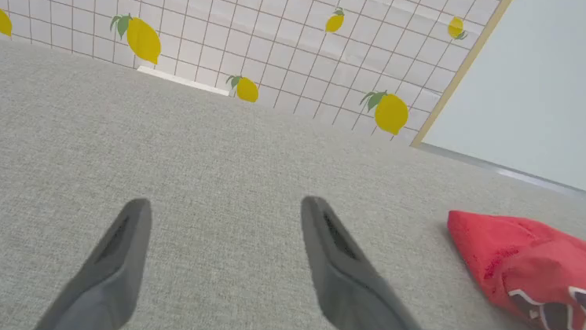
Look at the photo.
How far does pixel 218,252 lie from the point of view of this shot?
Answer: 20.2 centimetres
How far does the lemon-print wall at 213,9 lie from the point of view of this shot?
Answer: 79.1 centimetres
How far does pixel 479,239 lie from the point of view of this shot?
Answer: 27.3 centimetres
